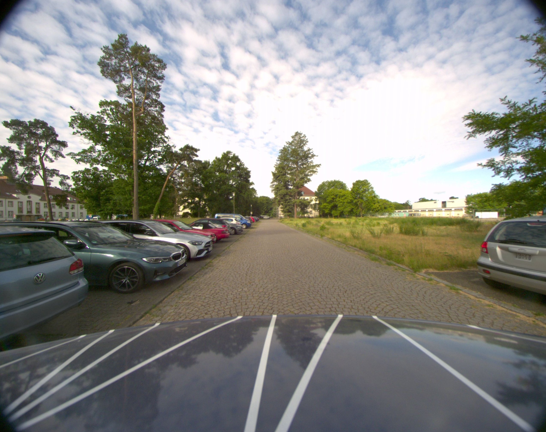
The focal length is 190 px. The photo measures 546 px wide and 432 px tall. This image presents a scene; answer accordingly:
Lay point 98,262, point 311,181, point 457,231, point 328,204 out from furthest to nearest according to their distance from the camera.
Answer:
point 328,204
point 311,181
point 457,231
point 98,262

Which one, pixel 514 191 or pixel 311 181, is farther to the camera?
pixel 311 181

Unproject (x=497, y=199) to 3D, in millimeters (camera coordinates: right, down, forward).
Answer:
(8013, -592, 6837)

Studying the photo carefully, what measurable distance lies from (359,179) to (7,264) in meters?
61.9

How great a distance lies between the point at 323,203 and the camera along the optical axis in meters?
69.8

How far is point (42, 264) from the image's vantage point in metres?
2.67

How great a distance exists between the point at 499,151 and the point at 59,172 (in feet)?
212

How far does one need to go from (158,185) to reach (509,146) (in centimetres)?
5804

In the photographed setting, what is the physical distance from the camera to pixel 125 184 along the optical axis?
43176 millimetres

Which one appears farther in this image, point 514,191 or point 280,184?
point 280,184

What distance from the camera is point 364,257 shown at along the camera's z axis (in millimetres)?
7872

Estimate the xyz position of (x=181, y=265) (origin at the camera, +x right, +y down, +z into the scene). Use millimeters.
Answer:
(-2344, 1275, 5045)

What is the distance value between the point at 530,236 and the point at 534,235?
0.07m

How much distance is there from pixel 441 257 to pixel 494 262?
3.13 m

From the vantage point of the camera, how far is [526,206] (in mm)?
6173

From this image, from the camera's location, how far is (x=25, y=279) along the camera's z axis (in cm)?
220

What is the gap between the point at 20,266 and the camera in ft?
8.70

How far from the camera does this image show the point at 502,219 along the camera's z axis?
6339 millimetres

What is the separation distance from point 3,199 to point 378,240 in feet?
396

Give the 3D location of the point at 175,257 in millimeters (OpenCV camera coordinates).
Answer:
(-2423, 1033, 4896)

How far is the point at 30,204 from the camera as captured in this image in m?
80.0

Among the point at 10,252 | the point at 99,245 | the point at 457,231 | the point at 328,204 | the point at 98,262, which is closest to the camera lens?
the point at 10,252

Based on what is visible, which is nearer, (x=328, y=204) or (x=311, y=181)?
(x=311, y=181)
